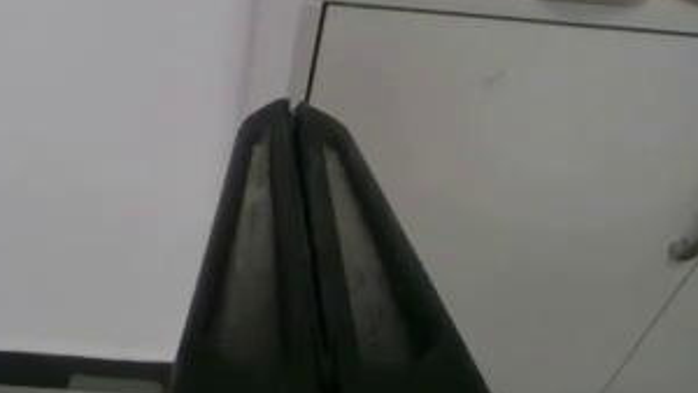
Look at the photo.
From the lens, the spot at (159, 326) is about 0.833 m away.
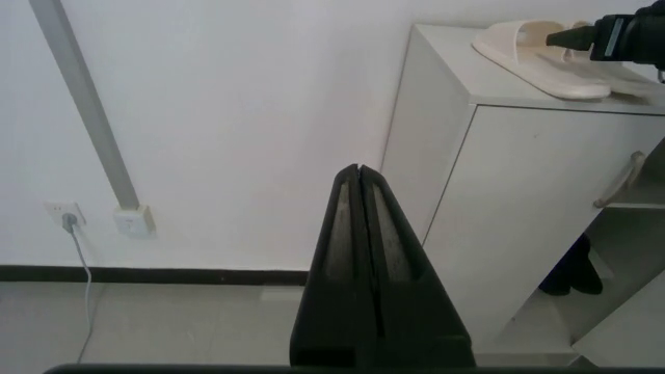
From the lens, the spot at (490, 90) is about 0.328 m away.
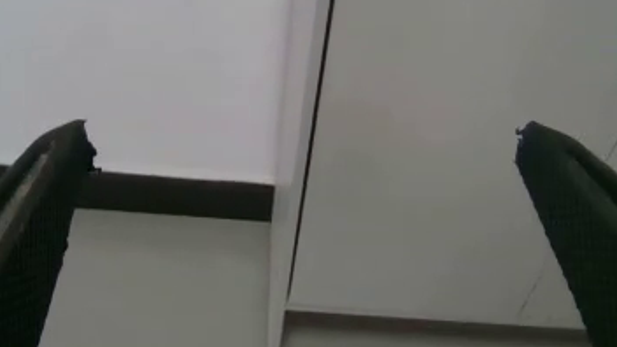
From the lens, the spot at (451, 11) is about 0.367 m away.
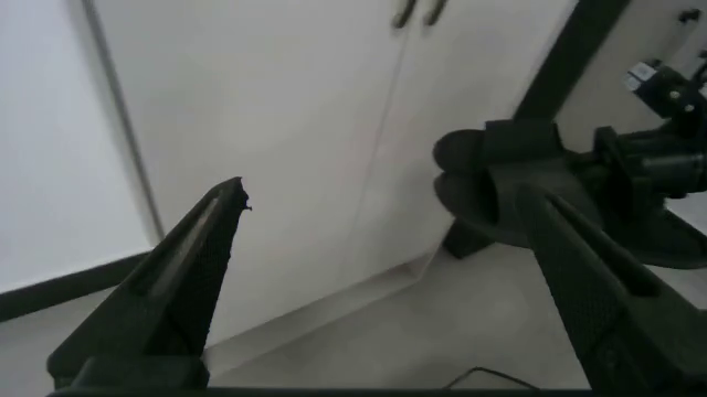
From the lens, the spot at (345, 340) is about 0.699 m away.
